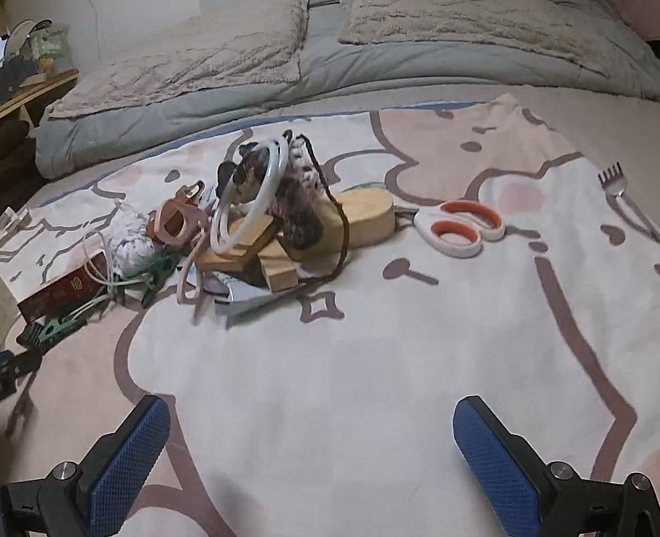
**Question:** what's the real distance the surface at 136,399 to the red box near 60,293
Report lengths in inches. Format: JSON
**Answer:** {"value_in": 5.5}

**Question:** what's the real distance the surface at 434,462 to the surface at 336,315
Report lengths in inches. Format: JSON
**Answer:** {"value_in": 3.8}

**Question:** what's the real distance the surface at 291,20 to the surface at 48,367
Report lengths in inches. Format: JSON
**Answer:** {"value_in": 34.3}

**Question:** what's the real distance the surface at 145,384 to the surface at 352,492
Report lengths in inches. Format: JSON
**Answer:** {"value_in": 5.2}

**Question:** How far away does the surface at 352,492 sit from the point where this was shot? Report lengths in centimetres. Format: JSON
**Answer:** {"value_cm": 11.2}

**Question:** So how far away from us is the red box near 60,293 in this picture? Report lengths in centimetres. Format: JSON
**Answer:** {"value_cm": 21.4}

